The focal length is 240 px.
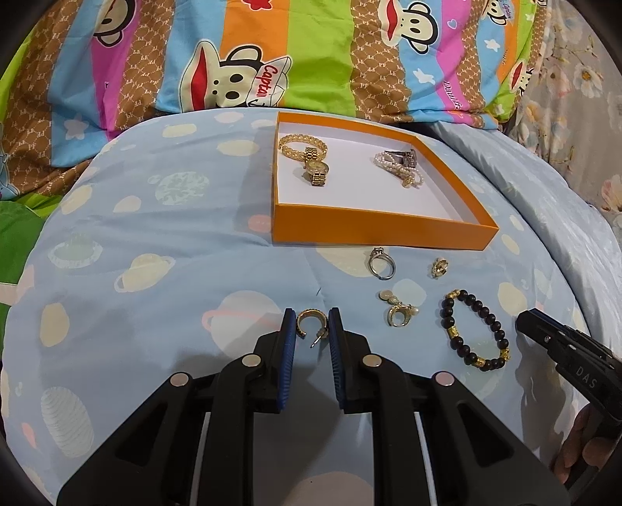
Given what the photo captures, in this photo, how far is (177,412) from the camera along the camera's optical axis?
4.9cm

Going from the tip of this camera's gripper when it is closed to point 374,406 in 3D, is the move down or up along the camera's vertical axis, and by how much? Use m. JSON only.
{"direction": "down", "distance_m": 0.017}

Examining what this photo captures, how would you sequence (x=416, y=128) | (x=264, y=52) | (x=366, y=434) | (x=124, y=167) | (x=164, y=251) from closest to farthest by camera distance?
(x=366, y=434), (x=164, y=251), (x=124, y=167), (x=264, y=52), (x=416, y=128)

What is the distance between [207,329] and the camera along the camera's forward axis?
11.7cm

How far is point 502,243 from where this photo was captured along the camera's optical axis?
22.1cm

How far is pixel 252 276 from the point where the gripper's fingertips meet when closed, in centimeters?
4.3

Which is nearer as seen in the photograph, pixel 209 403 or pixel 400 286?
pixel 209 403

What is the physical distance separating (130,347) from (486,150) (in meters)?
0.64

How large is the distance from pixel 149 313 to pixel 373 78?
1.886 ft

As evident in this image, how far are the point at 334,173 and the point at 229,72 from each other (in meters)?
0.32

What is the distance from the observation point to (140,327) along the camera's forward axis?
0.11 m

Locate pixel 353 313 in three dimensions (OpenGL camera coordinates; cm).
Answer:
(2.5, -3.6, -13.8)

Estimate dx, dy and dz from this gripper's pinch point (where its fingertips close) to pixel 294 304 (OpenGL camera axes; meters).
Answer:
(-0.009, 0.005, -0.006)

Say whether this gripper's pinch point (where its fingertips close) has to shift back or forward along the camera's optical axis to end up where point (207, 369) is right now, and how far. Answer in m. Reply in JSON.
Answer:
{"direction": "back", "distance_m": 0.028}

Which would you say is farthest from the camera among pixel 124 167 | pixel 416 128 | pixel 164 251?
pixel 416 128

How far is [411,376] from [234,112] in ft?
1.34

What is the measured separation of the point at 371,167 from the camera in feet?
0.87

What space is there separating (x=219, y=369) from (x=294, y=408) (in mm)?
42

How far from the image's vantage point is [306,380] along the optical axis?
0.11 m

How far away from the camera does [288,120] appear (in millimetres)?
281

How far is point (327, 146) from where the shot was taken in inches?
11.11

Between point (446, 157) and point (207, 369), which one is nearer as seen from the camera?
point (207, 369)

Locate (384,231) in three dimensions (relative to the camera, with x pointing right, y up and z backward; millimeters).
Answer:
(53, 15, -165)

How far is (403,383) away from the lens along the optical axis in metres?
0.07

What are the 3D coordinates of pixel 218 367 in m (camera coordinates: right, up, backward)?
(-0.046, -0.058, -0.105)

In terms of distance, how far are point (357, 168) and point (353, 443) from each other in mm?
254

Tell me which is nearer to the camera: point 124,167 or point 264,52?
point 124,167
